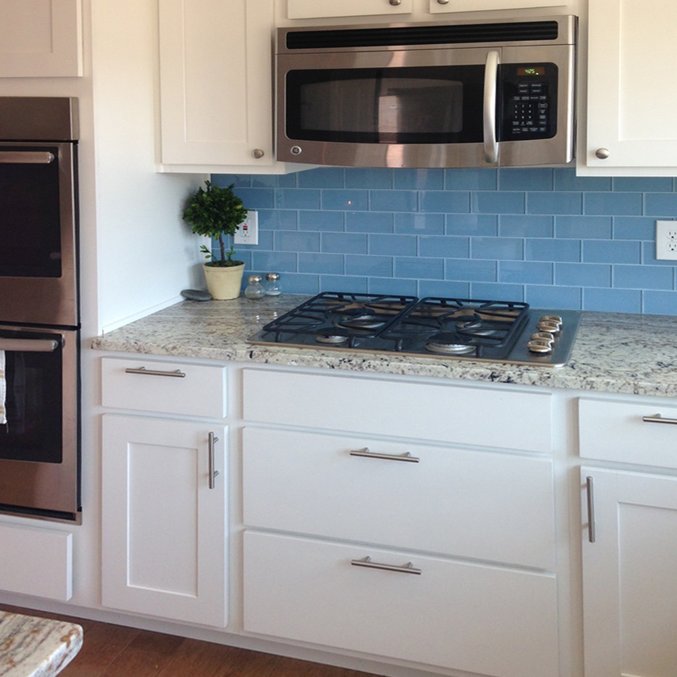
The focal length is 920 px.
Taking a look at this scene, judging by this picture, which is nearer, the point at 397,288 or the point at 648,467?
the point at 648,467

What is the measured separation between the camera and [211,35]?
102 inches

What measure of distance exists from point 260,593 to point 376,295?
97cm

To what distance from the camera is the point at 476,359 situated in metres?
2.18

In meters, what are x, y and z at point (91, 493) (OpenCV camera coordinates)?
(-0.68, 0.43, 2.54)

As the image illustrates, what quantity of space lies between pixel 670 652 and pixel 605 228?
116 cm

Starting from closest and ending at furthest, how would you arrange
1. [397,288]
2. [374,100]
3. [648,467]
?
1. [648,467]
2. [374,100]
3. [397,288]

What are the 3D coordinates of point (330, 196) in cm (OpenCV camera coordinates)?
(-3, -45, 290)

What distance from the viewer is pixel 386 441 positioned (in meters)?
2.26

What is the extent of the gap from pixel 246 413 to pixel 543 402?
0.75 m

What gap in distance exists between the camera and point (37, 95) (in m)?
2.42

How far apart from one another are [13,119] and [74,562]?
4.02ft

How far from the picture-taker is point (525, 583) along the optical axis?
219cm

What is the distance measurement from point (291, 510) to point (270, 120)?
3.53 feet

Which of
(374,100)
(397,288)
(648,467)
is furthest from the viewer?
(397,288)

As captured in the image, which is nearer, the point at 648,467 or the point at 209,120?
the point at 648,467

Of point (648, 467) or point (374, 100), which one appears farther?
point (374, 100)

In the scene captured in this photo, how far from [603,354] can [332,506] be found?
0.77 metres

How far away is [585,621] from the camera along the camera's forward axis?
2.16m

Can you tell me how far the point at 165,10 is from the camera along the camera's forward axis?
2.60 meters

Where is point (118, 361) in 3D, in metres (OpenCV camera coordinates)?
(-0.58, 0.06, 2.44)

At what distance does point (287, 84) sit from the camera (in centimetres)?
250

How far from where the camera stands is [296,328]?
97.1 inches
